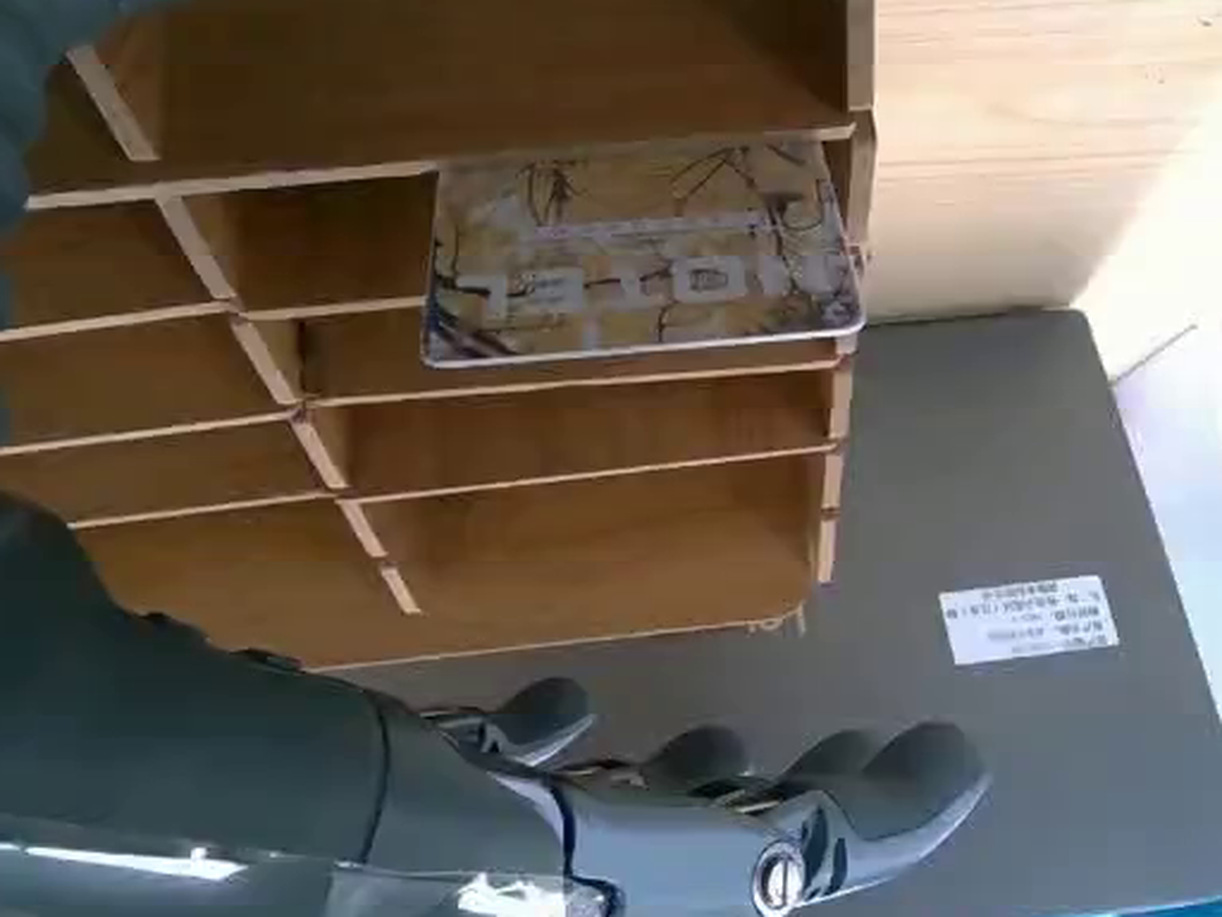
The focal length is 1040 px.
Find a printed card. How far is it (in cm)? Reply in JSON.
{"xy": [645, 259], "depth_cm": 12.8}
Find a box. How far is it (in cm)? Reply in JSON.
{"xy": [485, 474], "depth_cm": 20.0}
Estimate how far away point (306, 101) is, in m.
0.139
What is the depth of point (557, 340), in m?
0.120
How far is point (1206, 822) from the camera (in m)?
0.357
